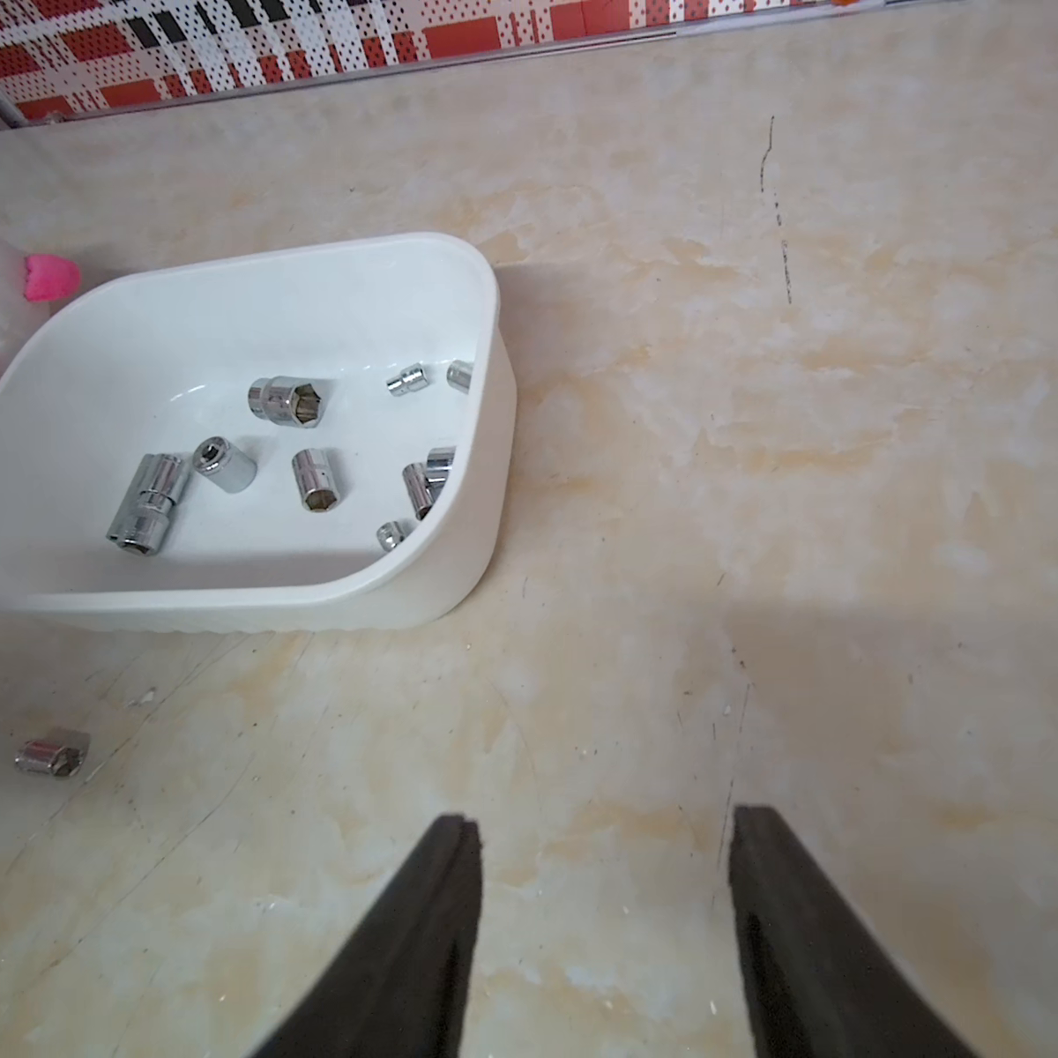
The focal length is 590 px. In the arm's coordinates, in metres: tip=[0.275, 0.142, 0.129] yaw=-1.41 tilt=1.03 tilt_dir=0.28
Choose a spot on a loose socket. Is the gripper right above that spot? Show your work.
Loose socket: pixel (55, 756)
Where the gripper would land: (672, 890)
Gap right in the picture ≈ -0.255 m
Gap up in the picture ≈ 0.044 m
Picture right, in the arm's axes = (cos(yaw), sin(yaw)) = (cos(-1.41), sin(-1.41)) = (0.160, -0.987)
Picture up, in the arm's axes = (-sin(yaw), cos(yaw)) = (0.987, 0.160)
Move = gap right · picture right + gap up · picture up = -0.255 · (0.160, -0.987) + 0.044 · (0.987, 0.160) = (0.003, 0.259) m
Goal = tip + move = (0.275, 0.142) + (0.003, 0.259) = (0.278, 0.401) m
Distance to move = √(0.003² + 0.259²) = 0.259 m
Lined up (within 0.02 m)? 0.259 ≥ 0.02, so no
